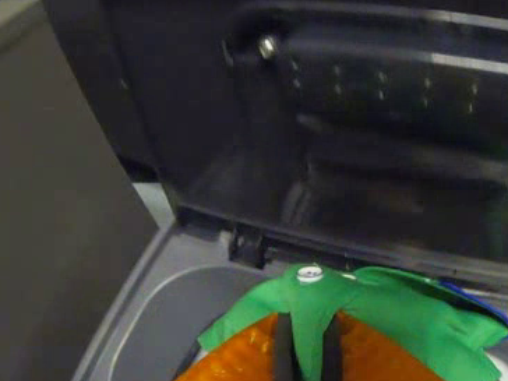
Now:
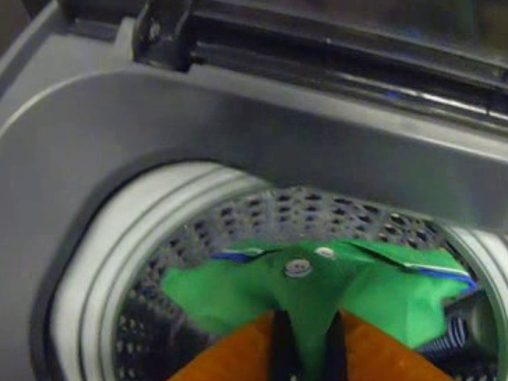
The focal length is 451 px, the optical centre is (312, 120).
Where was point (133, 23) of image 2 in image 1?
[227, 235]
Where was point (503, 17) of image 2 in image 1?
[459, 245]
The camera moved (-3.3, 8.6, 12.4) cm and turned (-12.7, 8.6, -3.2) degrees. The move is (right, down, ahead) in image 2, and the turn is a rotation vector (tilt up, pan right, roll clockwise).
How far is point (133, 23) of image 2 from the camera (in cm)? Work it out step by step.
Match in image 1: (227, 235)
Lens distortion: too large to triangulate
Estimated depth ≈ 22.3 cm
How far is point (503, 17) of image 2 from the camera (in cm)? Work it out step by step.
Match in image 1: (459, 245)
Lens distortion: too large to triangulate
Estimated depth ≈ 17.7 cm
